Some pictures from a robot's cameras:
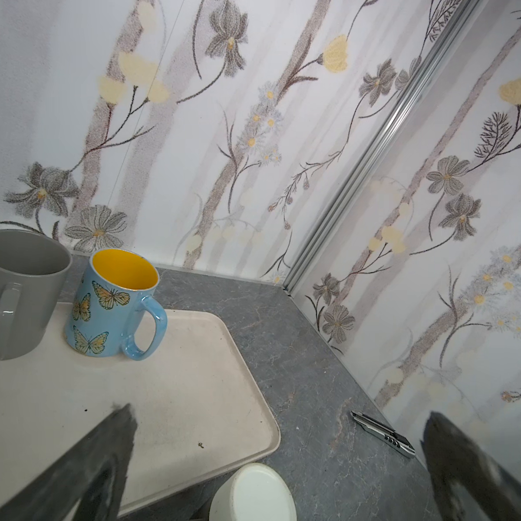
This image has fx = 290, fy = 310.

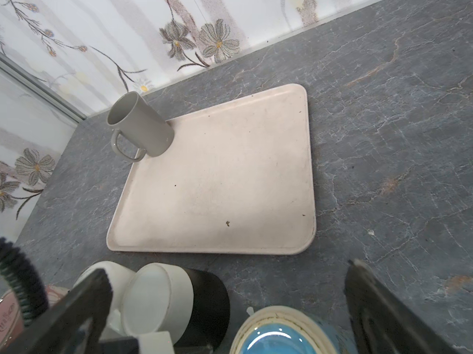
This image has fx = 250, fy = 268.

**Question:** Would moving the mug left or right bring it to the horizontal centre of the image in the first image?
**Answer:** right

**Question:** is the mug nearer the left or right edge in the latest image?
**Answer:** left

